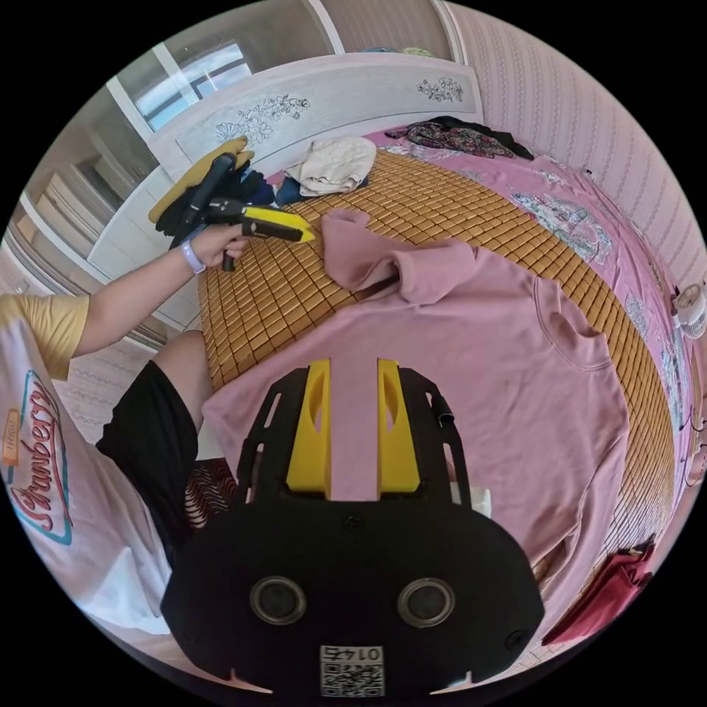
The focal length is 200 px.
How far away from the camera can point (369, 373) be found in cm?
27.5

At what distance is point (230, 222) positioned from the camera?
8.72 inches

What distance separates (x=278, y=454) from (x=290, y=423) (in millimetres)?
14

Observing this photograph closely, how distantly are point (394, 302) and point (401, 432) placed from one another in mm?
254

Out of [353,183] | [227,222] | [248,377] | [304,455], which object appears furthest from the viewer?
[353,183]

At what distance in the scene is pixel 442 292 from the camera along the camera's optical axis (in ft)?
0.908

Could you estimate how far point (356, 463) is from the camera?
0.234m

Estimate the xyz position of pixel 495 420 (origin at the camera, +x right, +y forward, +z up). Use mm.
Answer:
(178, 221, -76)

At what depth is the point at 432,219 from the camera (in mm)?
351

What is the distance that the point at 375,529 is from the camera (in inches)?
1.68

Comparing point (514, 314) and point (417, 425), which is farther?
point (514, 314)

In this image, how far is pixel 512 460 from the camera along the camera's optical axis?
19.9 cm

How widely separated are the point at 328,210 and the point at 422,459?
1.825 ft

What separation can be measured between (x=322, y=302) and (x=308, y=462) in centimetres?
30.2

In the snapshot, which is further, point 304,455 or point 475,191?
point 475,191

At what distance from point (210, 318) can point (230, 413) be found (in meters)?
0.243

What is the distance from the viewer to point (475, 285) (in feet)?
0.931

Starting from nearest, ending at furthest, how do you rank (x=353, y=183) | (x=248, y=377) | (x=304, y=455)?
(x=304, y=455) → (x=248, y=377) → (x=353, y=183)

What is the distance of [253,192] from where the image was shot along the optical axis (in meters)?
0.394

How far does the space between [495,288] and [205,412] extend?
1.759 ft

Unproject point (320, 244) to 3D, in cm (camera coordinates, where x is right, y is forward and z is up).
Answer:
(-7.2, 38.8, 24.4)

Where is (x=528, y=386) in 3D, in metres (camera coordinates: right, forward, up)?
(0.237, 0.223, -0.034)

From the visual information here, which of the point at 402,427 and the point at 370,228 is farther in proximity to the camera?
the point at 370,228
